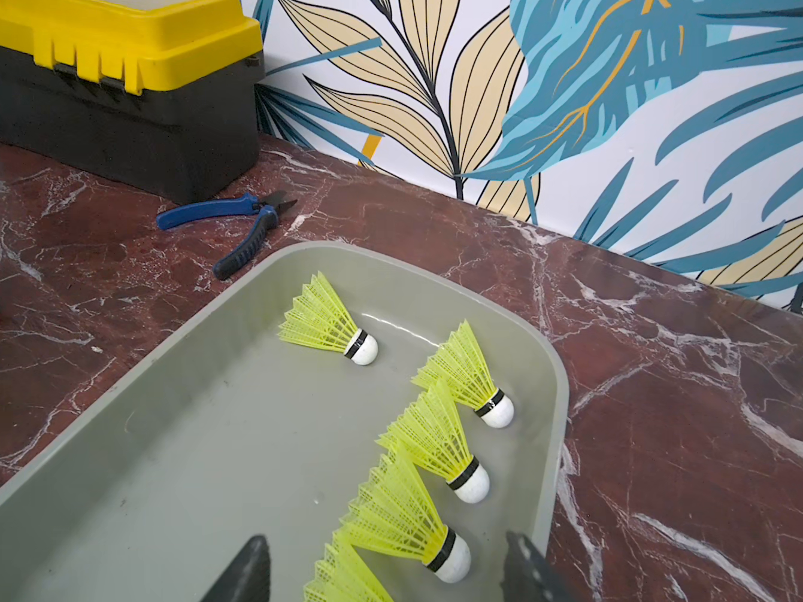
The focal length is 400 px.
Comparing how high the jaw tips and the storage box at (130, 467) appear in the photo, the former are lower.
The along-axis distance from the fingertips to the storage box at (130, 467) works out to 0.14 m.
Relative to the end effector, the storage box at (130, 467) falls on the left.
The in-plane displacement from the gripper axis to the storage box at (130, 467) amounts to 0.17 m to the left and 0.11 m down.
